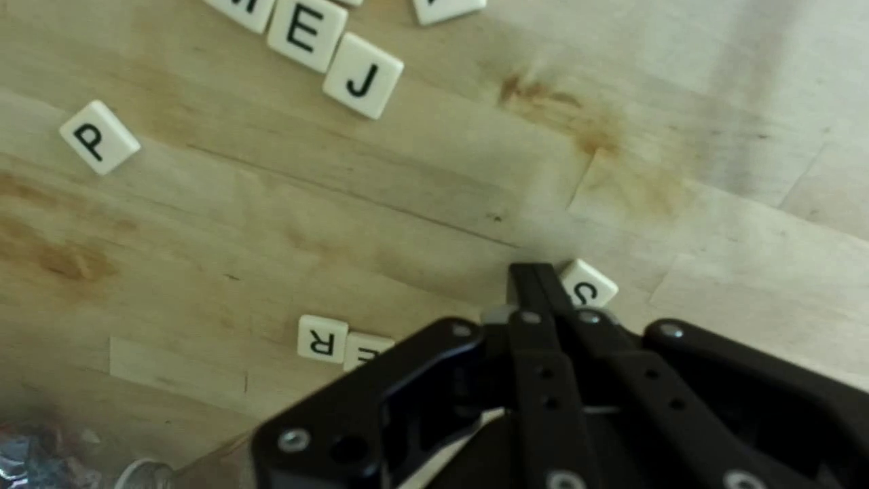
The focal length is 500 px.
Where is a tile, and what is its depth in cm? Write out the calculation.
Location: (592, 284)
Edge pixels: (558, 268), (608, 303)
Span in pixels = √((608 - 558)² + (303 - 268)²) = 61 px
Physical span ≈ 2.3 cm
Depth = focal length × physical span / span in pixels = 500 × 2.3 / 61 = 18.9 cm
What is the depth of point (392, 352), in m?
0.111
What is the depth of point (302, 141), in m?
0.160
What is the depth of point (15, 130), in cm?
16.7
